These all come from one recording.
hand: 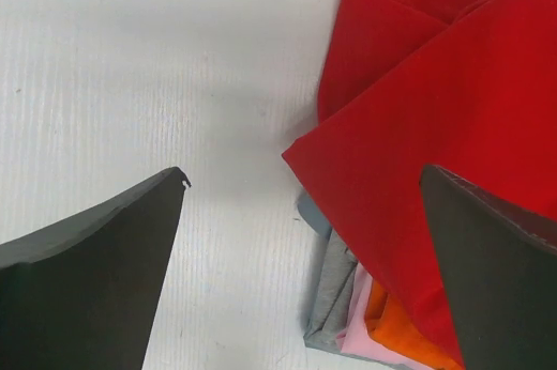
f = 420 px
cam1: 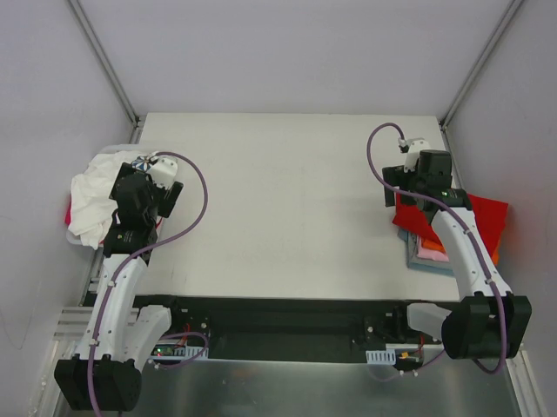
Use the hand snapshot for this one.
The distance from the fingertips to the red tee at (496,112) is 12.5 cm.
